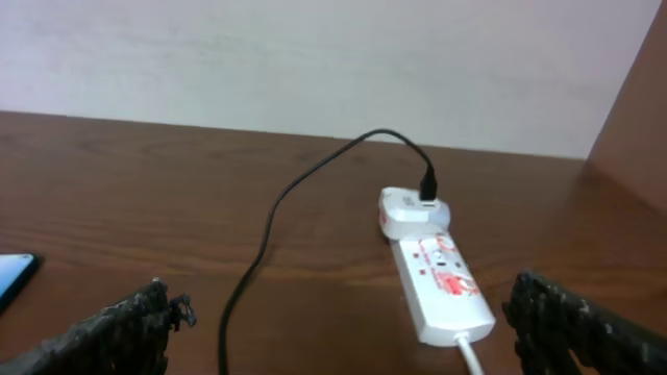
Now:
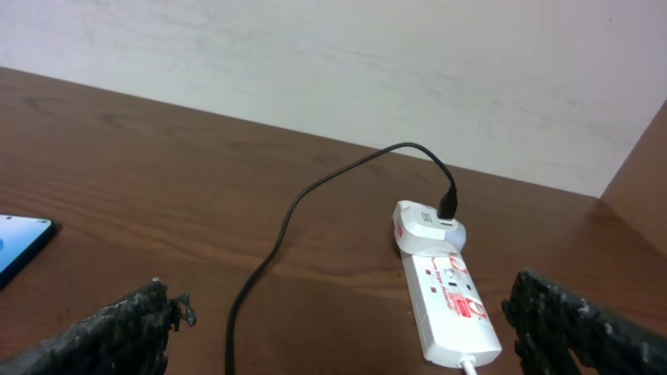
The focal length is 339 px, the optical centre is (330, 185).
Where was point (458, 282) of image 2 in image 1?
[446, 261]
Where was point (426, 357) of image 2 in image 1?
[420, 340]
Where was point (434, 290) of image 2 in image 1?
[422, 272]
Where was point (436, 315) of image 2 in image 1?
[426, 296]
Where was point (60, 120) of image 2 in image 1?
[37, 153]
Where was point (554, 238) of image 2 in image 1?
[544, 204]
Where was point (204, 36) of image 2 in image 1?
[171, 51]
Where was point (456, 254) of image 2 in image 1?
[444, 233]
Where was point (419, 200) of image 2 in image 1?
[403, 184]
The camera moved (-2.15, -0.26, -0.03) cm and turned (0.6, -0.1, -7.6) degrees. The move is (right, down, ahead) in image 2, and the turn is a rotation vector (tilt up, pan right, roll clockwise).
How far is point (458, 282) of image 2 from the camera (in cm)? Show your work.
In image 1: (446, 261)
Lens distortion: small
Without the rotation = (446, 261) rotated by (-0.6, 0.1, 7.6) degrees = (436, 280)
Disparity in x = 436 − 458 = -22 px
Pixels from centre = 436 − 330 = 106 px
Depth = (focal length × move right − pixels from centre × move ahead) / disparity = (339 × (-2.15) − 106 × (-0.03)) / (-22) = (-728.85 − (-3.18)) / (-22) = -725.67 / (-22) = 33.0 cm
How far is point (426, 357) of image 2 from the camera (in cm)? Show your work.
In image 1: (420, 340)
Lens distortion: small
Without the rotation = (420, 340) rotated by (-0.6, 0.1, 7.6) degrees = (399, 355)
Disparity in x = 399 − 426 = -27 px
Pixels from centre = 399 − 330 = 69 px
Depth = (focal length × move right − pixels from centre × move ahead) / disparity = (339 × (-2.15) − 69 × (-0.03)) / (-27) = (-728.85 − (-2.07)) / (-27) = -726.78 / (-27) = 26.9 cm
